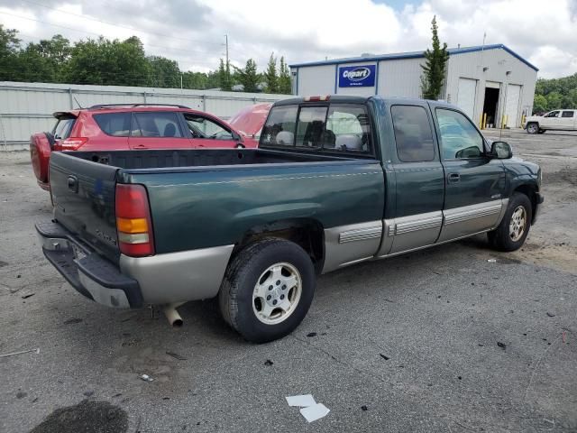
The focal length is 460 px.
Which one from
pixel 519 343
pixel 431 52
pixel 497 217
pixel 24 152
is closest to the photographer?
pixel 519 343

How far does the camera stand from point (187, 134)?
8.09 metres

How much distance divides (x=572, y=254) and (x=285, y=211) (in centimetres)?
447

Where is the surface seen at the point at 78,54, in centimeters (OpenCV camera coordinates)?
(-2659, -2053, 5866)

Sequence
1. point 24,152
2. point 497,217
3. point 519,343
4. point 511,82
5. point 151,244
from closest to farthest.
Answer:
point 151,244 → point 519,343 → point 497,217 → point 24,152 → point 511,82

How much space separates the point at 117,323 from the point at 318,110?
274 cm

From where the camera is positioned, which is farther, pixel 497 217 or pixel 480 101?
pixel 480 101

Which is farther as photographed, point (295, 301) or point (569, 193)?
point (569, 193)

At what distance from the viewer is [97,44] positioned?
203ft

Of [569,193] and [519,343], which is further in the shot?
[569,193]

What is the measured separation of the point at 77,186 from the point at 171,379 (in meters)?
1.50

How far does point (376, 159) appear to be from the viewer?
4.06 meters

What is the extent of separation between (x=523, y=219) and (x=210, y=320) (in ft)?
14.0

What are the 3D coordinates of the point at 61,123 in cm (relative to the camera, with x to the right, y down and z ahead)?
(-389, -160, 793)

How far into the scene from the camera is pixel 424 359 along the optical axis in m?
3.28

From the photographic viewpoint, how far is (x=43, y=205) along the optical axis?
8.29 metres

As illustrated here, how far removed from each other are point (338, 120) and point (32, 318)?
3.23 meters

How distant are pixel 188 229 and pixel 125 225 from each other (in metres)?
0.37

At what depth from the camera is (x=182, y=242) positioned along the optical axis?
2.88 metres

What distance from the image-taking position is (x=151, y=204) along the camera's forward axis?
274cm

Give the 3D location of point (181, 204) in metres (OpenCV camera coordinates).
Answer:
(-0.66, -0.07, 2.84)

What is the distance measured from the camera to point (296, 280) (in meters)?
3.54

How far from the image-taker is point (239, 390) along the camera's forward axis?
2.90 meters
